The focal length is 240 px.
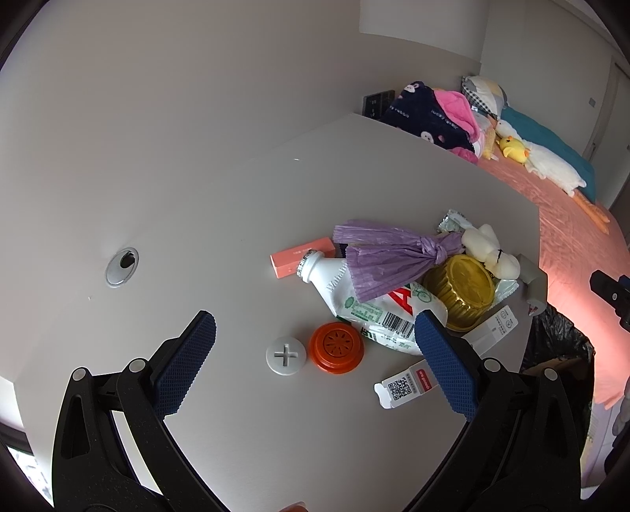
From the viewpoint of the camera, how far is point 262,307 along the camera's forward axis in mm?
233

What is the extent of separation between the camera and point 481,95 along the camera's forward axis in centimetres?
118.1

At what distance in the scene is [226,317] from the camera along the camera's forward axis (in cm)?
22.5

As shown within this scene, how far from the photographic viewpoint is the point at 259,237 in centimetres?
28.8

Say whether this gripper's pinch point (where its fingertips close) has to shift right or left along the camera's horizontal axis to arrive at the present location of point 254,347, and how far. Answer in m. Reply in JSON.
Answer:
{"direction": "left", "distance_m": 0.056}

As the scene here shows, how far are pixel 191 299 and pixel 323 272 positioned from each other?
0.483 ft

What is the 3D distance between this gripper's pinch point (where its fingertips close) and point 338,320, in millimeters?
102

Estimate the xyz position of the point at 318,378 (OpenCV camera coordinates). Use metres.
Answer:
(0.002, 0.110, 0.191)

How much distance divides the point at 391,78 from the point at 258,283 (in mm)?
704

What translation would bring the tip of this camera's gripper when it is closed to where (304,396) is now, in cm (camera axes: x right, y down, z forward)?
(-1.0, 8.9, 5.0)

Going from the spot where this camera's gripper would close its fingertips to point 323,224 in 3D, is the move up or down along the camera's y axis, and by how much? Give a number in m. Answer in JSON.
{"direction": "up", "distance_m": 0.068}

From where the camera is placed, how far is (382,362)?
0.199 metres

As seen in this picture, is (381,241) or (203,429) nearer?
(203,429)

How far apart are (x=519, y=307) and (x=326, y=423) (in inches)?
10.50

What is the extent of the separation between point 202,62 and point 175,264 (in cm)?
27.2

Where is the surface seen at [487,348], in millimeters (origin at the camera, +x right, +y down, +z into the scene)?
(162, 92, 174)

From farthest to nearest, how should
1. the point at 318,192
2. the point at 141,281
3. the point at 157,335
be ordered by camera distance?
the point at 318,192, the point at 141,281, the point at 157,335

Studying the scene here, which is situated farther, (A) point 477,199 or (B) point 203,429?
(A) point 477,199

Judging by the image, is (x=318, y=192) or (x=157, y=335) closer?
(x=157, y=335)

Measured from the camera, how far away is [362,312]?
0.202 m

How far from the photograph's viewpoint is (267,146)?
410mm

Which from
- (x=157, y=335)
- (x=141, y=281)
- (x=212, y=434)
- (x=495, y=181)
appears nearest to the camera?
(x=212, y=434)

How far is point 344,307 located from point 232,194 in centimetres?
23.8

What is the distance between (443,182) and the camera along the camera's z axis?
0.365 m

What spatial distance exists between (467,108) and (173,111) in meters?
0.677

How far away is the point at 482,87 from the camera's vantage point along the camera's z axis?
117.3 centimetres

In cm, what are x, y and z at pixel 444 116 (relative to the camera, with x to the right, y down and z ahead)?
(35.0, -36.6, 51.9)
